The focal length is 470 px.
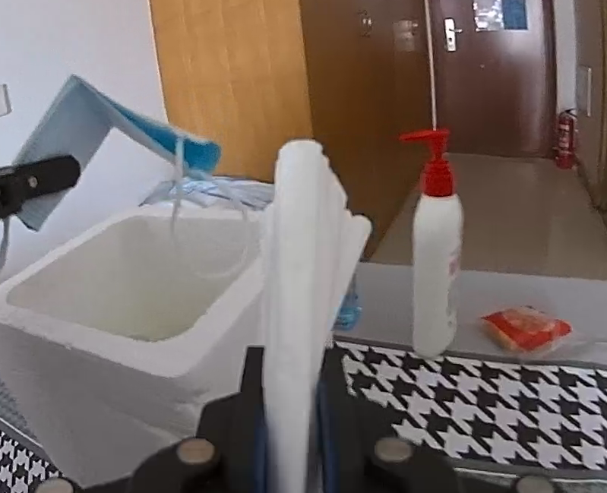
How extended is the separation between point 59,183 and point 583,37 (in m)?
3.484

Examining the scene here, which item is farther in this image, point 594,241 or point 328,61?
point 594,241

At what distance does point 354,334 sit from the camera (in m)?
0.452

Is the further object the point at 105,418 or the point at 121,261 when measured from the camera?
the point at 121,261

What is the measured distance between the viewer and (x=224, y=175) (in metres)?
1.674

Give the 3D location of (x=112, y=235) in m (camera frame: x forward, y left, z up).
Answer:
(0.340, 0.148, 0.009)

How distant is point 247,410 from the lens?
0.301 feet

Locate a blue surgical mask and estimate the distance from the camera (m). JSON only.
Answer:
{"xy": [79, 127], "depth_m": 0.241}

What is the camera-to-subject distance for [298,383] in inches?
4.14

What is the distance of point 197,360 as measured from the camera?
0.182 meters

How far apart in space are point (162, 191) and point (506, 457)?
1.550 m

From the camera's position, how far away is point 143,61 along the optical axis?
1.500 m

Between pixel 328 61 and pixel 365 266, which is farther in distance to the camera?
pixel 328 61

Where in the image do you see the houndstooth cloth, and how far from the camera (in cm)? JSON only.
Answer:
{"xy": [557, 408], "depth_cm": 32.2}

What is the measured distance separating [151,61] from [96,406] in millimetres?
1592

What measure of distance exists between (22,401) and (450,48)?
12.441 feet

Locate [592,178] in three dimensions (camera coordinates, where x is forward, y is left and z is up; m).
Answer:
(2.527, -1.840, 0.422)

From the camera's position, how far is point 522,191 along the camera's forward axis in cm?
282.5

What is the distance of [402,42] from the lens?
100.26 inches

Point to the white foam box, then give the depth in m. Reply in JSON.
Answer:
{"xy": [132, 324], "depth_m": 0.363}
